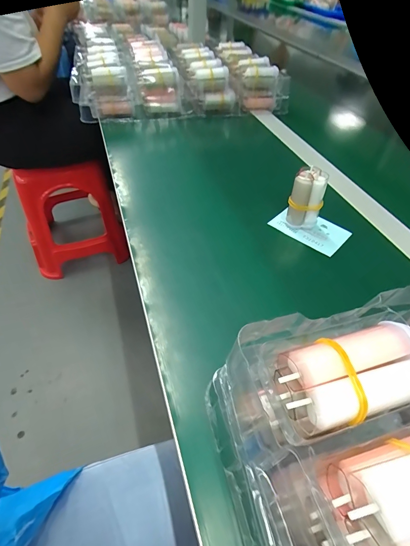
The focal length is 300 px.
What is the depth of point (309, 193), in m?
0.336
